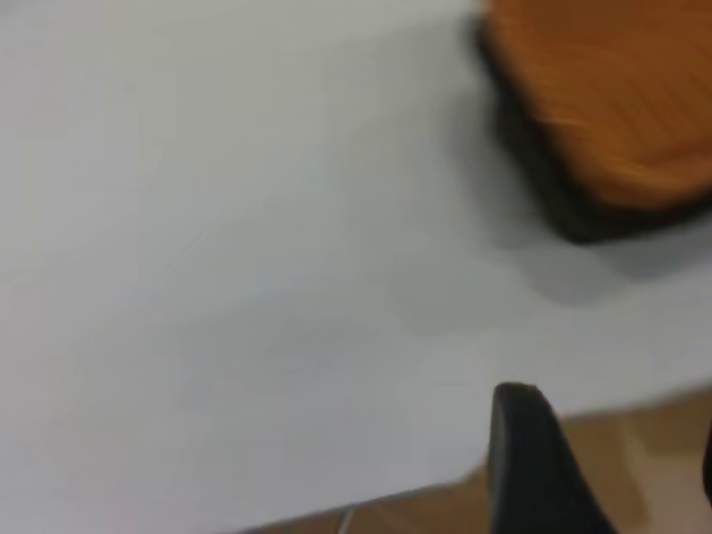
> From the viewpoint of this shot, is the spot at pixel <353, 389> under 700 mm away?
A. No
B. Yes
B. Yes
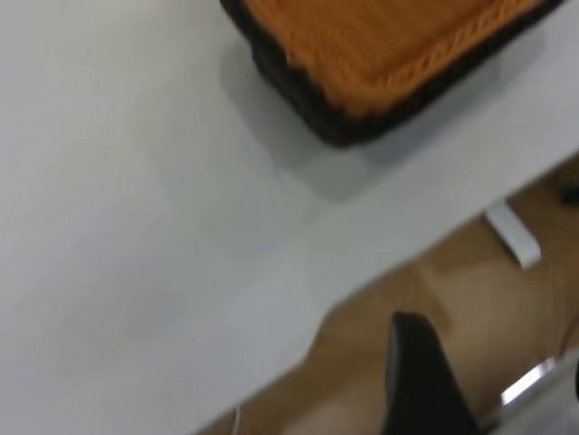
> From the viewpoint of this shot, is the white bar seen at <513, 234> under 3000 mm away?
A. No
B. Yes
B. Yes
